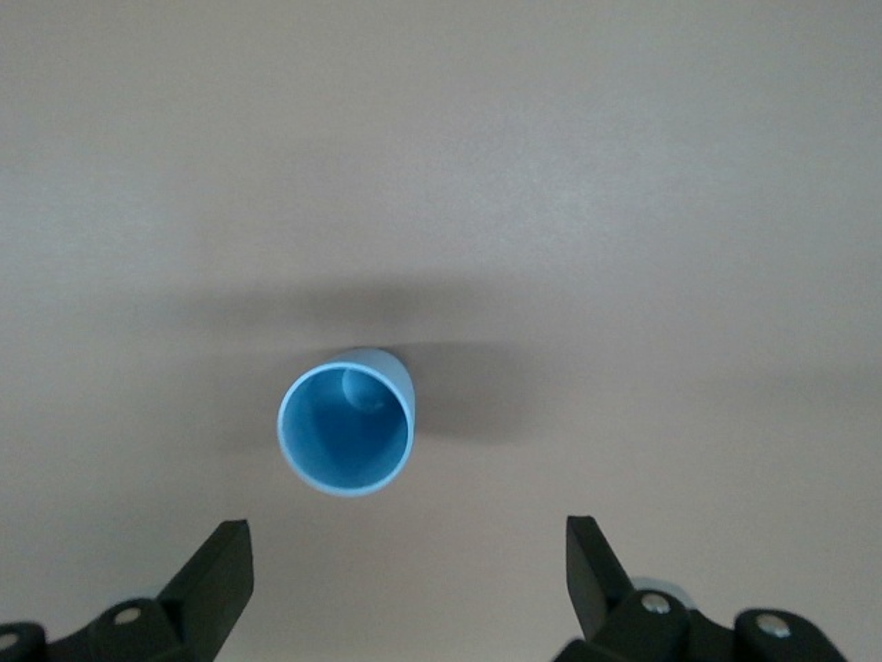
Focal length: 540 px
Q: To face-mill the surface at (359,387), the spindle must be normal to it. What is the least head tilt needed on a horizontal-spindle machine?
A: Roughly 86°.
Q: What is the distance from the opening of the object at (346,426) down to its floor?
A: Roughly 10 centimeters.
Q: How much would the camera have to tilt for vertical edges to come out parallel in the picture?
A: Roughly 80°.
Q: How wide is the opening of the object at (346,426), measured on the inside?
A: Roughly 7 centimeters.
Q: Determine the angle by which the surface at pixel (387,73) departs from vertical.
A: Roughly 90°.
